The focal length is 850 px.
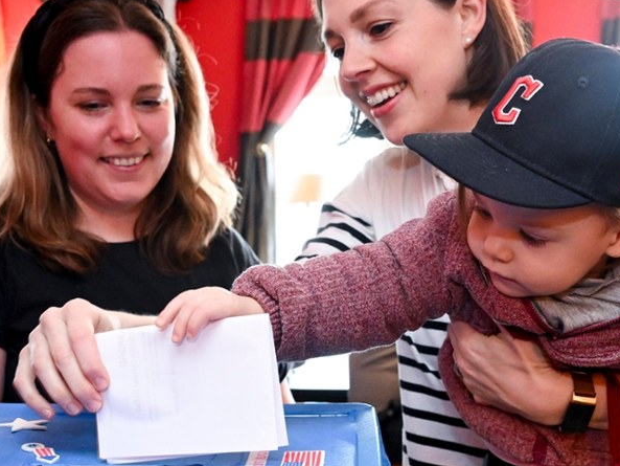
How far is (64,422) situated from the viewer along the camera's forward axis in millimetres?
874

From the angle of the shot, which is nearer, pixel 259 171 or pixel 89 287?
pixel 89 287

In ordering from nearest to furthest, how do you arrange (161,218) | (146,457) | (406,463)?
(146,457)
(406,463)
(161,218)

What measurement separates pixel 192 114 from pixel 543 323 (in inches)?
35.0

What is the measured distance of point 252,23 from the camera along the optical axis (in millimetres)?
5856

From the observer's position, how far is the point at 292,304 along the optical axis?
0.90 m

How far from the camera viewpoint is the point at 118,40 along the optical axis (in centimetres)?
138

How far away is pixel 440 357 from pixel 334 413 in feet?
0.86

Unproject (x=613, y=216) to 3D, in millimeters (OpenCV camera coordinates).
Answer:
(315, -18, 906)

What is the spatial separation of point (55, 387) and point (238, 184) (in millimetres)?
5081

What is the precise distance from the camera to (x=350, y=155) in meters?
5.96

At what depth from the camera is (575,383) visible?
3.14ft

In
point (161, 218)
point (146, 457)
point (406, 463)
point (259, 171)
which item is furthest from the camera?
point (259, 171)

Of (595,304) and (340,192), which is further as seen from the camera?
(340,192)

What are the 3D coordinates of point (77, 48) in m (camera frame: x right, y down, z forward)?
(-0.38, -0.30, 1.37)

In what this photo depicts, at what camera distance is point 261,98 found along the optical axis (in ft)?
19.3

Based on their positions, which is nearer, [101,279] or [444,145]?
[444,145]

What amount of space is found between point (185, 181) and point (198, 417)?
0.88m

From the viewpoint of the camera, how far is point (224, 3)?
19.4ft

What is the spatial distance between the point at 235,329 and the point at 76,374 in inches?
6.0

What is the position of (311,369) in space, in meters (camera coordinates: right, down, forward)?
(0.00, 0.58, 3.66)

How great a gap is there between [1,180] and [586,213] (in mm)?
1016

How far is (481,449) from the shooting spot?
1.17m
